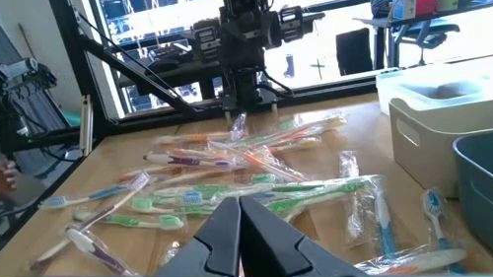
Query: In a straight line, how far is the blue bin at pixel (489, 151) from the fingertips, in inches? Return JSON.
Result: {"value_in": 12.7}
